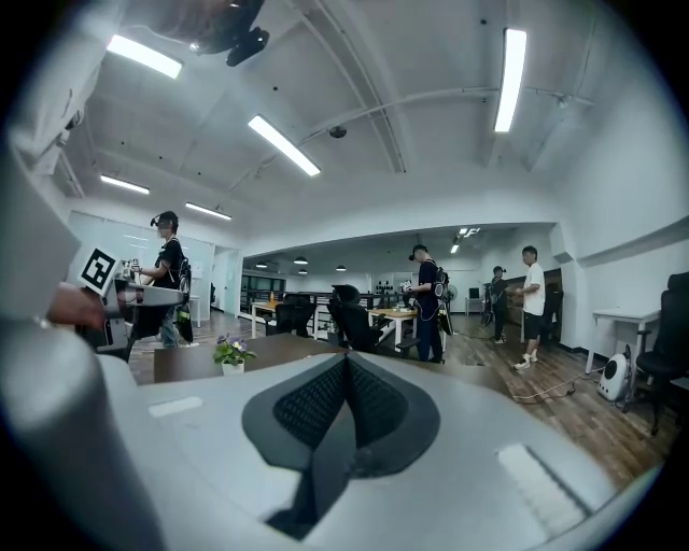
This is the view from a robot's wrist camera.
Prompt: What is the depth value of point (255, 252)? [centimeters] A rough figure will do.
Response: 450cm

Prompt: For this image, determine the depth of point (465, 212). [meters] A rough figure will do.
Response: 2.15m

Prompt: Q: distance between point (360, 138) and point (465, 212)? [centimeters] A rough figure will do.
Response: 202cm

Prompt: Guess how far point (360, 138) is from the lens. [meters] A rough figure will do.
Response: 2.11m

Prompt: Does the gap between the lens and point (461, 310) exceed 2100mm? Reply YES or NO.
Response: YES

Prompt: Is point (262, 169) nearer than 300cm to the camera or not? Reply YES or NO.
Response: YES

